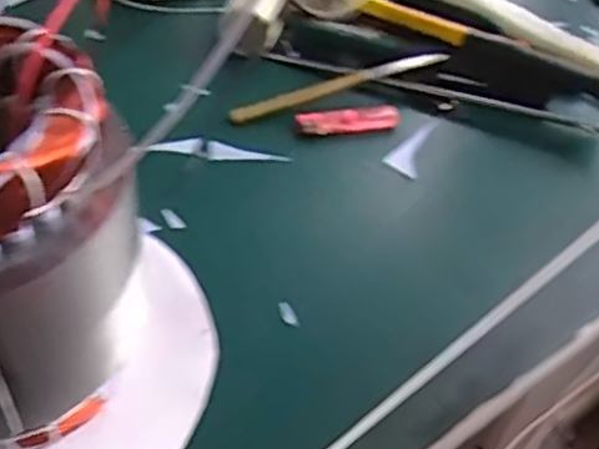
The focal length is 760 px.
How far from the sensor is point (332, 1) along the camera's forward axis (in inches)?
25.37

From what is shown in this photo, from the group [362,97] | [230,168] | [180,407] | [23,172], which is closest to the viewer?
[23,172]

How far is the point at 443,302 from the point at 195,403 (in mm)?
256

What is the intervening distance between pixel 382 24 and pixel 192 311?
0.358m

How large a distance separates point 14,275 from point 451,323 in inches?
15.05

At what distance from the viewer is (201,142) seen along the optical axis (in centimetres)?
57.8

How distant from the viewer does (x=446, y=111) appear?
637mm

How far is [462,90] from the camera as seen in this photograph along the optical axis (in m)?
0.632

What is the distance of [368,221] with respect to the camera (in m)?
0.588

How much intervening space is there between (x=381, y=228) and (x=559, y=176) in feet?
0.518

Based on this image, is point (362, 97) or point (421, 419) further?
point (362, 97)

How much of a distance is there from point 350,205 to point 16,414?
30.9 cm

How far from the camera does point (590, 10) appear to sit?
2.535 feet

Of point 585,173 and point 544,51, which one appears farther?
point 544,51

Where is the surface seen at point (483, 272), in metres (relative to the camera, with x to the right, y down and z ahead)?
(0.147, 0.038, 0.608)

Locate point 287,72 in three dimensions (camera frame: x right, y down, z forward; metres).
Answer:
(-0.010, -0.133, 0.667)

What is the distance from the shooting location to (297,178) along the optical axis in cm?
58.0

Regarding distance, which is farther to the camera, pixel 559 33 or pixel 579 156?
pixel 559 33

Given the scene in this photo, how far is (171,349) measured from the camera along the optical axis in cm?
43.5

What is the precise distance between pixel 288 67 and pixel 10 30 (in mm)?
350

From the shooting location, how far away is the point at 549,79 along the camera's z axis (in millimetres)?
653

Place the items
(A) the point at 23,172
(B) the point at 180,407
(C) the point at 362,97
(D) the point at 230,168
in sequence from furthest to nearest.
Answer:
(C) the point at 362,97 > (D) the point at 230,168 > (B) the point at 180,407 > (A) the point at 23,172

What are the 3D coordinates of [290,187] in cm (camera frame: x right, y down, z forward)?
(-0.7, -2.8, 58.0)
